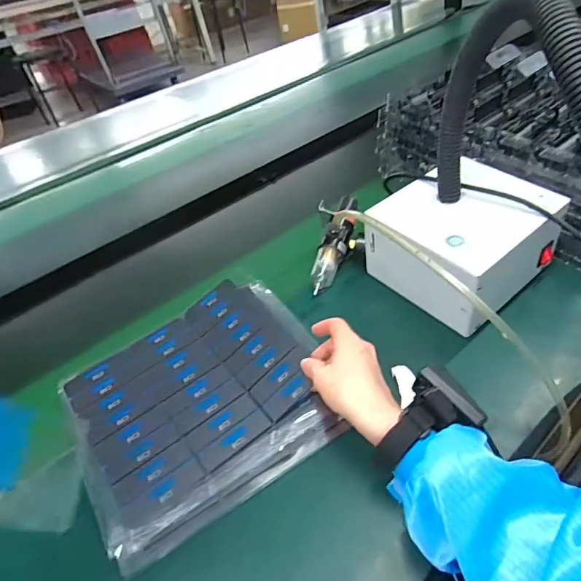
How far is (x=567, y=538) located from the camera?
0.27 m

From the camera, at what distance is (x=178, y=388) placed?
1.664ft

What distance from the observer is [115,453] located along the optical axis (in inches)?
18.25

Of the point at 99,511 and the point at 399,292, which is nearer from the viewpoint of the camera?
the point at 99,511

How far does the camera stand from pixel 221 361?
20.47 inches

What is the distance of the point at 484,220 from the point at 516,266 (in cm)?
6.9

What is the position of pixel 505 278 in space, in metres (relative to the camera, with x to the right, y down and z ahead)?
(0.250, -0.013, 0.496)

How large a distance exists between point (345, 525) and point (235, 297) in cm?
29.1

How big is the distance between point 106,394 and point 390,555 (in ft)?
1.11

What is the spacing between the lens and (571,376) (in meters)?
0.45

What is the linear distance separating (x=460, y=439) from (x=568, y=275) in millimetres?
372

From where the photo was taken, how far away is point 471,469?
303mm

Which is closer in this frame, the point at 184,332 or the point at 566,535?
the point at 566,535

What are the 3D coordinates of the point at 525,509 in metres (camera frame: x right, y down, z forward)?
(0.169, 0.159, 0.300)

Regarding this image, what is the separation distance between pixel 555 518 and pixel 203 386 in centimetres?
35.3

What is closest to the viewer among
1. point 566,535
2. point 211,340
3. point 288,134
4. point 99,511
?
point 566,535

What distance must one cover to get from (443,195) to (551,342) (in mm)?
217

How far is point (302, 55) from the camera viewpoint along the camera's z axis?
8.066ft

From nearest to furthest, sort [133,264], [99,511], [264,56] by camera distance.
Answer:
[99,511], [133,264], [264,56]

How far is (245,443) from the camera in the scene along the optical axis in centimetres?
44.5

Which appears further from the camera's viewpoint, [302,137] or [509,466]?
[302,137]

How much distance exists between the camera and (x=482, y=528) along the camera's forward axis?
0.30 metres

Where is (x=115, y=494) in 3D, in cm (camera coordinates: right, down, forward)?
(-15.8, 18.9, 43.5)
